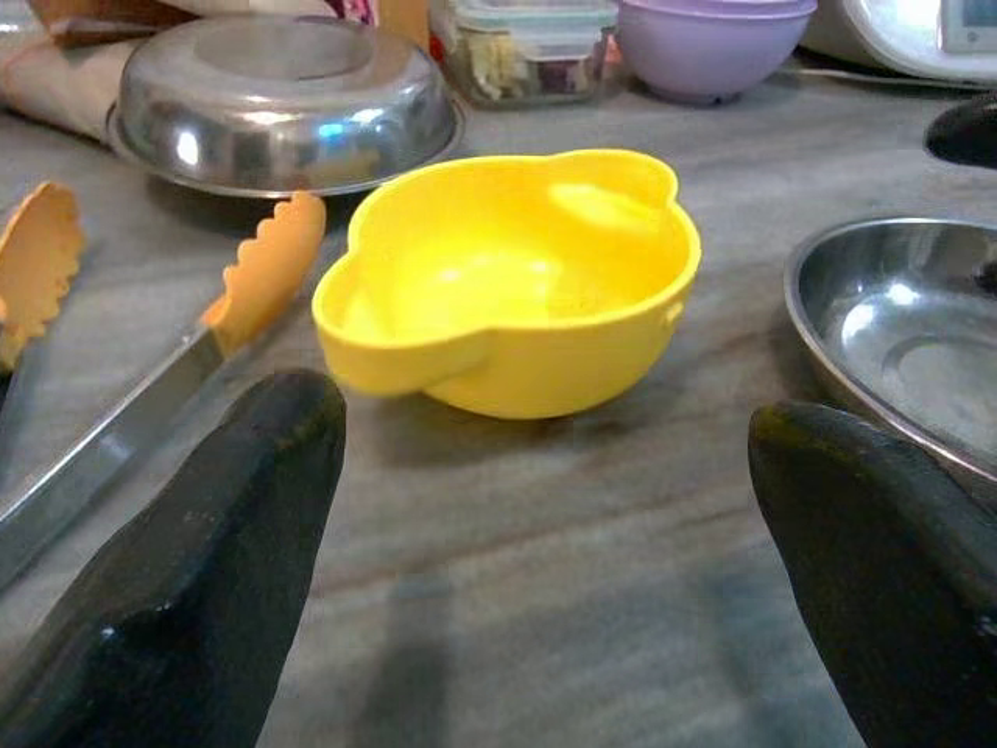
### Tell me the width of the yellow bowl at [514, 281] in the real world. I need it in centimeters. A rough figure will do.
10 centimeters

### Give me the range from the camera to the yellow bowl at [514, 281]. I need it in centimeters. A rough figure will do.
24 centimeters

